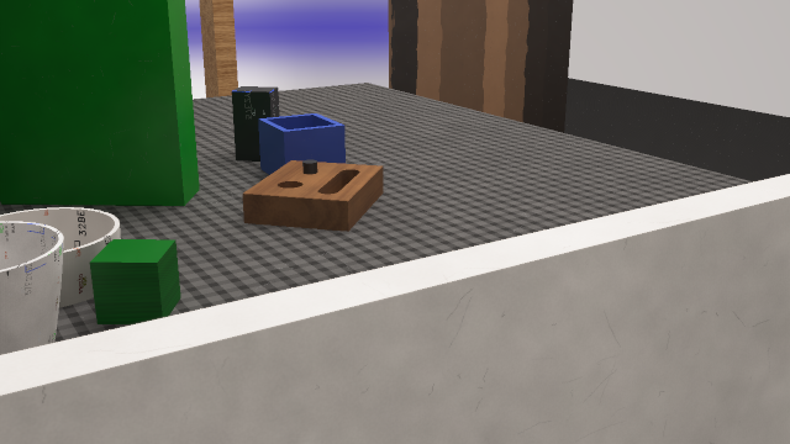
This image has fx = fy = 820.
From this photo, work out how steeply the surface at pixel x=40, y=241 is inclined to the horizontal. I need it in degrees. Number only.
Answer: 81
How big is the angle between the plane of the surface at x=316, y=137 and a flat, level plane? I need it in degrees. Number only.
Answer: 90
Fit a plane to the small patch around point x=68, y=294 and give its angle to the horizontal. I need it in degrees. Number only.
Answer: 83
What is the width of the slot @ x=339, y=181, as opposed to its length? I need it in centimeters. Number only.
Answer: 2.0
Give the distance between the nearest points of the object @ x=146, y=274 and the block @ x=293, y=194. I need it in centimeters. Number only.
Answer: 17.4
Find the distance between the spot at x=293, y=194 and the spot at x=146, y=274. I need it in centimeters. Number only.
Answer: 23.0
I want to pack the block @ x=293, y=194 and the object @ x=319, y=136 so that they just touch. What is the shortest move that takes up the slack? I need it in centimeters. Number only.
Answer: 0.7
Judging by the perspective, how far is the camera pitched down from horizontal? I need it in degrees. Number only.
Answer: 18
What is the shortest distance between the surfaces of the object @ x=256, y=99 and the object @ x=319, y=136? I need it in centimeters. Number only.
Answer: 2.5
